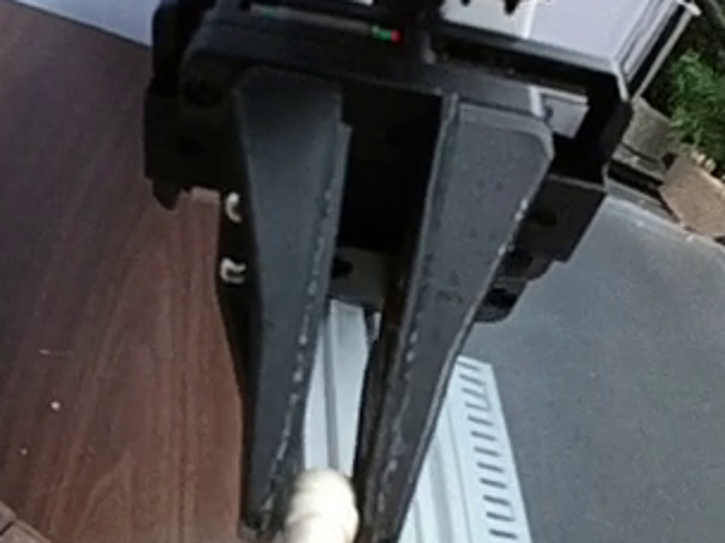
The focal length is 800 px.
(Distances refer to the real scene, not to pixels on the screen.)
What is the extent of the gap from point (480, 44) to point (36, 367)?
273 mm

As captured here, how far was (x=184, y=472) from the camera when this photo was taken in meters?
0.35

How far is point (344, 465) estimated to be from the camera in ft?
1.28

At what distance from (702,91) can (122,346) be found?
67.2 cm

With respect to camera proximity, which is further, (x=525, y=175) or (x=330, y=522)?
(x=525, y=175)

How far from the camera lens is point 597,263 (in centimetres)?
68.7

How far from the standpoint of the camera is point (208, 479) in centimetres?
34.9

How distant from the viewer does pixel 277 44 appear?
14.6 centimetres

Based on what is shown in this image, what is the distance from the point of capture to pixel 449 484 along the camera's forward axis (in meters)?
0.41

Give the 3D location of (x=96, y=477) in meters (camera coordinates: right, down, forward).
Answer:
(-0.112, 0.090, 0.323)

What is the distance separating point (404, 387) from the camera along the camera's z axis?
0.417ft

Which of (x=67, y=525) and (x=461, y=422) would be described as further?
(x=461, y=422)

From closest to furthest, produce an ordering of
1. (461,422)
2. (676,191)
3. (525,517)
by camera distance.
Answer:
(525,517), (461,422), (676,191)

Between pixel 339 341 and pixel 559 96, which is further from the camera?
pixel 339 341

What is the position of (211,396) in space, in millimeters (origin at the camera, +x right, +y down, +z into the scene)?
(-74, 62, 388)

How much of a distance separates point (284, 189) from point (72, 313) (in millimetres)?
283

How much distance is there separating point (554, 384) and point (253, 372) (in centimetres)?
42.3

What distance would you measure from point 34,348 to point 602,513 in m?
0.33

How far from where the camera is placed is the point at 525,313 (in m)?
0.57

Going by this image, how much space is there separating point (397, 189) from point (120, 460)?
0.740ft

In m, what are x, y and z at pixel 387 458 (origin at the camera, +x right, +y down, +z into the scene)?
(0.004, 0.029, 0.124)

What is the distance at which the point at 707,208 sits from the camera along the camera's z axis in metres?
0.85

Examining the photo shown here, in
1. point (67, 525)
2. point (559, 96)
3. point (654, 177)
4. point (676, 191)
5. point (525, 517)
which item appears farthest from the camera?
point (654, 177)
